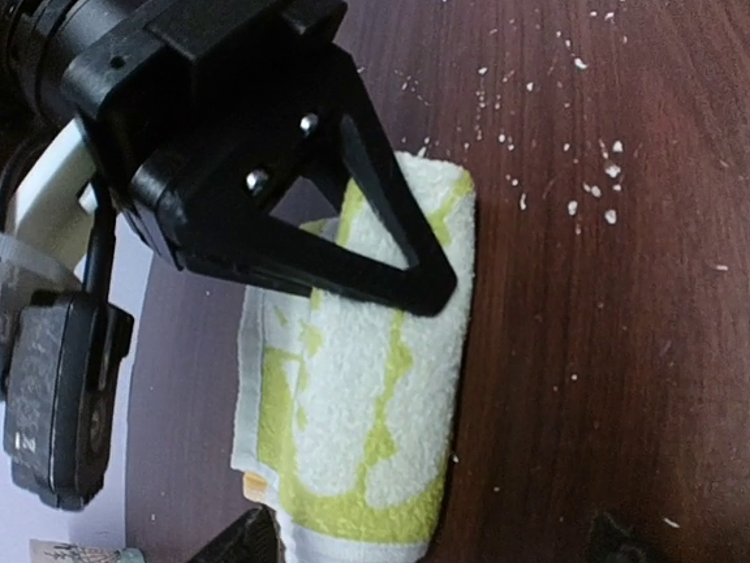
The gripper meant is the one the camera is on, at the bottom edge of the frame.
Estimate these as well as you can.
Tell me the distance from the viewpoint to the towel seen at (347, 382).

The camera sees the towel at a depth of 4.5 in.

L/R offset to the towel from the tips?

Laterally, the towel lies away from the gripper tips by 0.9 in left.

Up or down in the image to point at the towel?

Judging by the wrist camera, the tool tip reaches alignment with the towel by moving up.

